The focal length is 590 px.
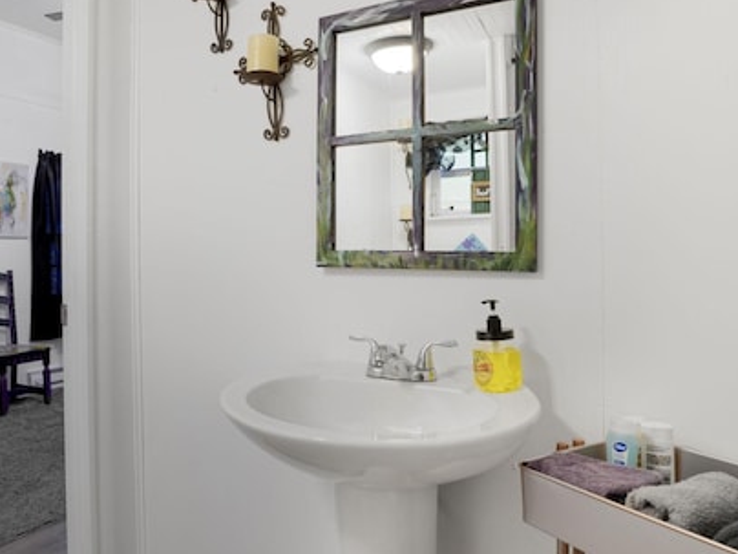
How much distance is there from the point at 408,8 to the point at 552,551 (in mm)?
1208

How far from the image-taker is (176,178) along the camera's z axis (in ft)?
5.62

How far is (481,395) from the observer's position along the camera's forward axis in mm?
1172

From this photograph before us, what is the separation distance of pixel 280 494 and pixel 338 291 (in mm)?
574

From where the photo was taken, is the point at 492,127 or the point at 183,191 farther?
the point at 183,191

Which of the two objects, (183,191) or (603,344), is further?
(183,191)

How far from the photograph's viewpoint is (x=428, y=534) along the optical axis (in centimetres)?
121

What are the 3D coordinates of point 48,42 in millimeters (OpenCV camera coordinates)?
(-2615, -1908, 4493)

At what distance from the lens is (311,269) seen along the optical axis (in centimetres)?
152

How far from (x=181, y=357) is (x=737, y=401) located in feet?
4.42

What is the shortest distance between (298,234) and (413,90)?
459 mm

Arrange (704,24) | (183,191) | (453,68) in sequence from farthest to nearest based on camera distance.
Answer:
(183,191) > (453,68) > (704,24)

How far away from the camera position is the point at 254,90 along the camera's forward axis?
1575 mm

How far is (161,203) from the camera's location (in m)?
1.74

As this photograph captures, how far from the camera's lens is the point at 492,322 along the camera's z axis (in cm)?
117

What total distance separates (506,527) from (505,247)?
0.59 m

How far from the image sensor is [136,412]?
1808 mm

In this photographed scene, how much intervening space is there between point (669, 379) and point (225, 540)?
1.23 metres

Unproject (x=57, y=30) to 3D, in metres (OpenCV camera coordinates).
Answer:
(-2.44, -1.93, 4.31)

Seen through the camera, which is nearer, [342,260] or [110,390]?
[342,260]

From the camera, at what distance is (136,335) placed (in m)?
1.79

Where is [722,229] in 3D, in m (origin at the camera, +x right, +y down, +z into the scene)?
(0.61, -0.08, 1.10)

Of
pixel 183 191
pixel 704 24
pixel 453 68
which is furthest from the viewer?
pixel 183 191
